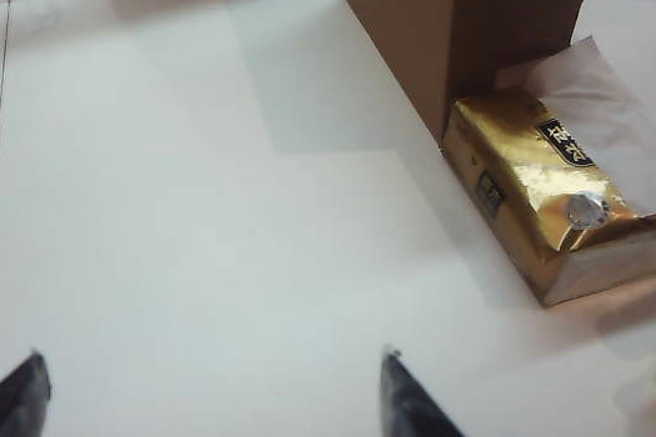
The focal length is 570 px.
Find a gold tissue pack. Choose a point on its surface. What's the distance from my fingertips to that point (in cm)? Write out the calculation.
Where the fingertips would meet: pixel (211, 376), depth ≈ 9.5 cm
Gold tissue pack: pixel (560, 216), depth ≈ 31.9 cm
Forward = object depth − fingertip depth = 31.9 − 9.5 = 22.4 cm
Right of the fingertips ≈ 17.3 cm
Down from the fingertips ≈ 0.0 cm
Total distance = √(forward² + right² + down²) = √(22.4² + 17.3² + 0.0²) = 28.3 cm
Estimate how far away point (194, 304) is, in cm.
37.8
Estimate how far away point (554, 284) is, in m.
0.326
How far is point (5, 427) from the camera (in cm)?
8.0
